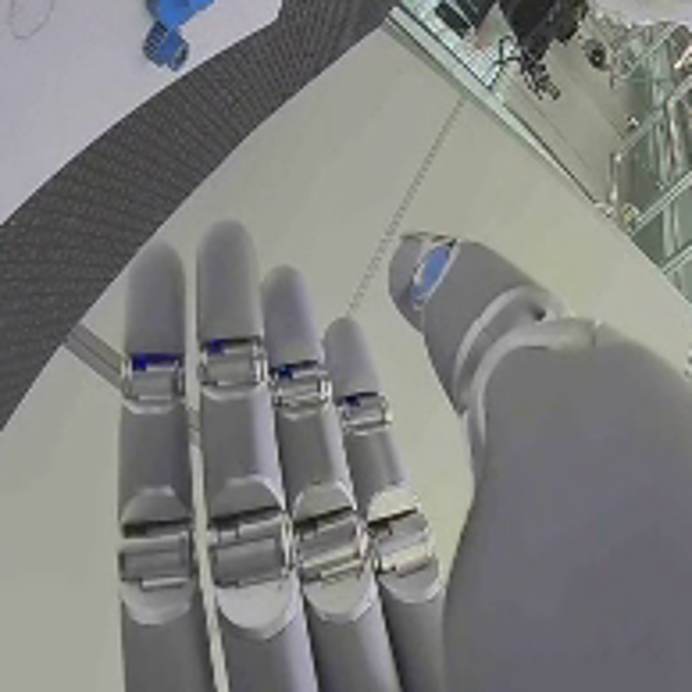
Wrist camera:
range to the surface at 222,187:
114.4cm
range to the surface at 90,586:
86.7cm
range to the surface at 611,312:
120.3cm
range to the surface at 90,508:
87.8cm
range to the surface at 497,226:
125.4cm
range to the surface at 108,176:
32.6cm
